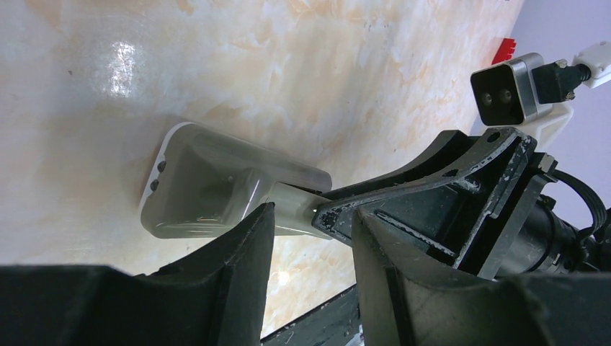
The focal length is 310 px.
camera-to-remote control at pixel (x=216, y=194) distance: 5.9 inches
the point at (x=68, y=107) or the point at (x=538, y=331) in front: the point at (x=538, y=331)
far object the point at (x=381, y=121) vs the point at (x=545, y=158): the point at (x=381, y=121)
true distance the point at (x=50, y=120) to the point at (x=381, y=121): 9.9 inches
